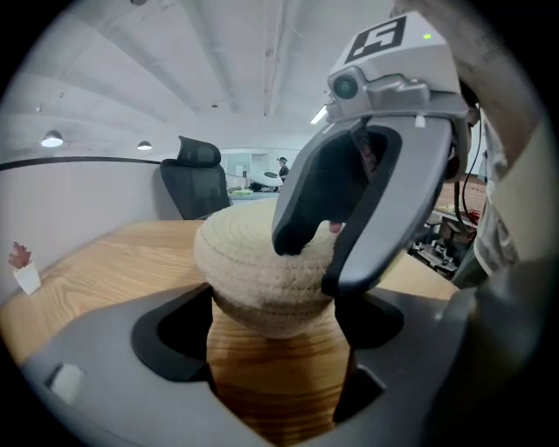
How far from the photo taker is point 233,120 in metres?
4.167

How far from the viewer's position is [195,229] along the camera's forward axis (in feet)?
1.099

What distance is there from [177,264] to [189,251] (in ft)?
0.153

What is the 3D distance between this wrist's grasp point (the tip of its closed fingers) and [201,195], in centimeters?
83.4

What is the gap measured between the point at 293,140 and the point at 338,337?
19.188 feet

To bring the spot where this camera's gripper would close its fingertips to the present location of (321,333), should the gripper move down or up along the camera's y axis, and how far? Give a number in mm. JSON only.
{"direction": "down", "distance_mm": 53}

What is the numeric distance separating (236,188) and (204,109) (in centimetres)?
526.0

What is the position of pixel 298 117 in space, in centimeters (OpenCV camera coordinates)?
(78.5, -407.3, 430.2)

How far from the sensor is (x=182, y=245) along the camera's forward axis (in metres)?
0.244

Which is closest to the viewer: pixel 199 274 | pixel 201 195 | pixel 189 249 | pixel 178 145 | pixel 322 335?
pixel 322 335

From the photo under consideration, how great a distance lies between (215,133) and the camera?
4275 mm

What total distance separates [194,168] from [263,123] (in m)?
5.071

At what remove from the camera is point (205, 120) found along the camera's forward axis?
155.00 inches

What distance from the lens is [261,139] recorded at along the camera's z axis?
4.664 meters

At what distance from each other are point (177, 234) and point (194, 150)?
658mm

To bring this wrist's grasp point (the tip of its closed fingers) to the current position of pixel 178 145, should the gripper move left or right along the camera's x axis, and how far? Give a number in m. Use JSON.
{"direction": "left", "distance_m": 4.064}

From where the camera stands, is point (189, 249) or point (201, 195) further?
point (201, 195)

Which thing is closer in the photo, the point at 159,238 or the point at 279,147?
the point at 159,238

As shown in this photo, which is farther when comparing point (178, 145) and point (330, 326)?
point (178, 145)

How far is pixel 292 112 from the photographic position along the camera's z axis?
399.3 centimetres

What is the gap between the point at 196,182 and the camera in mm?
728

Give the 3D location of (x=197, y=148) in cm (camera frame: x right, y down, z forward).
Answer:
(-50.9, -46.6, 69.8)

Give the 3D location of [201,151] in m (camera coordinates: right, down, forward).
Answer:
(-0.499, -0.460, 0.727)

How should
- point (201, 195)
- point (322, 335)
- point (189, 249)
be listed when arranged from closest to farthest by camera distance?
point (322, 335) < point (189, 249) < point (201, 195)

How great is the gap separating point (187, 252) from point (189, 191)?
0.603 metres

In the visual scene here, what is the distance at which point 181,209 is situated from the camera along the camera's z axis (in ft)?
1.949

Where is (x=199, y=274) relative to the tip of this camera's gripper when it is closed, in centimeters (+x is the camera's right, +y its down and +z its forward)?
(-12.5, 2.5, 6.2)
